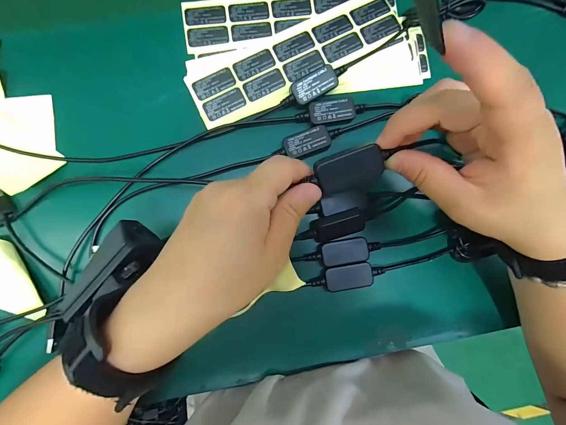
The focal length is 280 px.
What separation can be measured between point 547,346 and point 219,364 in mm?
267

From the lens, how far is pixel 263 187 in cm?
14.5

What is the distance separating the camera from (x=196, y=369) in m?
0.24

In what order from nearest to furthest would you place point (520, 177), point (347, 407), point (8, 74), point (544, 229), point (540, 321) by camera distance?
1. point (520, 177)
2. point (544, 229)
3. point (347, 407)
4. point (540, 321)
5. point (8, 74)

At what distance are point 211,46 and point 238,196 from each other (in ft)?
0.64

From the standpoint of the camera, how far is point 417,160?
0.17 m

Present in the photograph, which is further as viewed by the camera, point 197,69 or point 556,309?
point 197,69

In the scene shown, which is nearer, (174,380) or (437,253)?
(174,380)

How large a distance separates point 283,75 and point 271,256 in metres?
0.18

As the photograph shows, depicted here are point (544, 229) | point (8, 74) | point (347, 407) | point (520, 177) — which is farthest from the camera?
point (8, 74)

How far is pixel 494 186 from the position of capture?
143mm

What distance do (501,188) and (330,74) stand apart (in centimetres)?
17.0

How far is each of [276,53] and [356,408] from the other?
28.9cm

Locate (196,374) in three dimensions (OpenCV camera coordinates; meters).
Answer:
(-0.073, 0.137, 0.235)

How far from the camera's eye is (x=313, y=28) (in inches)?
10.25

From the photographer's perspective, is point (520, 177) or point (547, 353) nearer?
point (520, 177)

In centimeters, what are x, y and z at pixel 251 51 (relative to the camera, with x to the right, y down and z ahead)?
(-2.9, -14.8, 25.7)

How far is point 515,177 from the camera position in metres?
0.14

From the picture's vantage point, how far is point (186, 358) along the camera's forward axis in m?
0.23

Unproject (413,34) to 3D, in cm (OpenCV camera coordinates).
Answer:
(12.7, -17.2, 27.0)

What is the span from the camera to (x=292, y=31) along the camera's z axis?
0.855ft

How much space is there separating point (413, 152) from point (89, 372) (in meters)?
0.21

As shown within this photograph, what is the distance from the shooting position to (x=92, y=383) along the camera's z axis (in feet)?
0.46
